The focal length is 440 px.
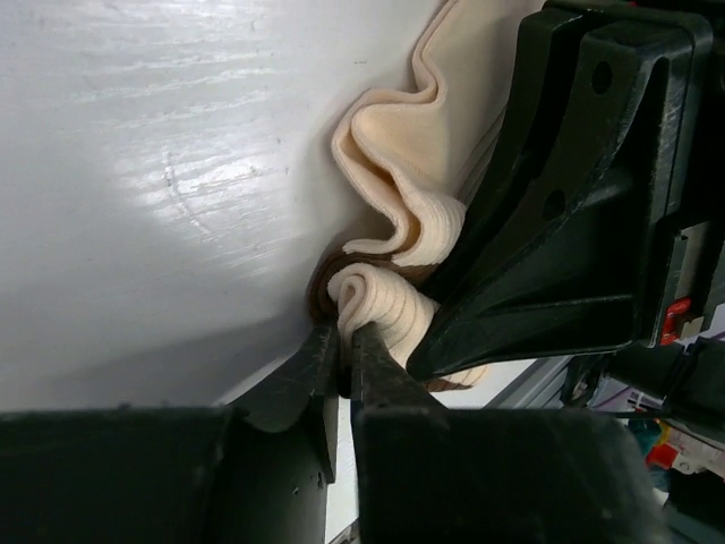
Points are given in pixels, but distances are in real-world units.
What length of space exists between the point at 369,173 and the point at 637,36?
7.2 centimetres

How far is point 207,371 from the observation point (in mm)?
129

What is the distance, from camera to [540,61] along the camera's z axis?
0.121 m

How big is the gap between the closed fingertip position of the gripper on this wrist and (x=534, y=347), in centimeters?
6.6

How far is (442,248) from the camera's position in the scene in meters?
0.144

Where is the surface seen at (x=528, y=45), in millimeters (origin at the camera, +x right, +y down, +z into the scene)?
(47, -67, 126)

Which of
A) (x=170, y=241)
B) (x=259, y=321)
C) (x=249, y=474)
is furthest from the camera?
(x=259, y=321)

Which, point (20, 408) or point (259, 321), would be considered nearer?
point (20, 408)

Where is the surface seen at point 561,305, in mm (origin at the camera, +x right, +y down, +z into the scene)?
(66, 9, 149)

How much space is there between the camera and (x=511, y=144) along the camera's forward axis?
13.8cm

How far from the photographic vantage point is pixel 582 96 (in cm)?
10.9

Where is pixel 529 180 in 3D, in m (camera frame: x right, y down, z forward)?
(0.050, -0.030, 0.135)

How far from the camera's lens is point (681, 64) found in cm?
9.6

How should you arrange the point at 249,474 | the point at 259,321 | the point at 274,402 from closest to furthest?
the point at 249,474 < the point at 274,402 < the point at 259,321

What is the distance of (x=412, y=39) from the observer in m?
0.137

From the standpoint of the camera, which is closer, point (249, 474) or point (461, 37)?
point (249, 474)

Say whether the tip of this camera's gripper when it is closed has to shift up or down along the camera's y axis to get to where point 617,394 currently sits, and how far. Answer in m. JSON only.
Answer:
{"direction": "down", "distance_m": 0.127}

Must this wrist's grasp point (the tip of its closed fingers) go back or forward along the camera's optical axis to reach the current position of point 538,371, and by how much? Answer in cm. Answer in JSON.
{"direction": "forward", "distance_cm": 20.7}

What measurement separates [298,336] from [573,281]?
9.3 centimetres

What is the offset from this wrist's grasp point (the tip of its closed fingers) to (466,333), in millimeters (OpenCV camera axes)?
(40, 3, 3)

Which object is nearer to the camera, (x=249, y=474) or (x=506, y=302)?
(x=249, y=474)

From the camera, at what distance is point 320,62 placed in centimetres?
11.8

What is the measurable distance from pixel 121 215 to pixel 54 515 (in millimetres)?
81

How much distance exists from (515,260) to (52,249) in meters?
0.117

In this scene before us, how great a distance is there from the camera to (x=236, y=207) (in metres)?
0.116

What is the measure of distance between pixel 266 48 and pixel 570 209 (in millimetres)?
87

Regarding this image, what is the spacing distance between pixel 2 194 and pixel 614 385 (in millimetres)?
581
